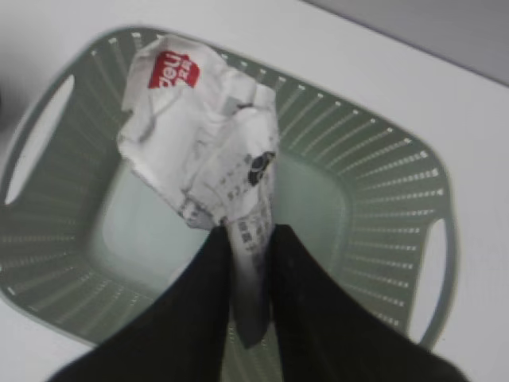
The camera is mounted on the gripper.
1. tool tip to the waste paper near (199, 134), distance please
Approximately 4.3 cm
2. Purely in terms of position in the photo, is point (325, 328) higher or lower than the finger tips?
Lower
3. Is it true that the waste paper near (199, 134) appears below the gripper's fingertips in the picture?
No
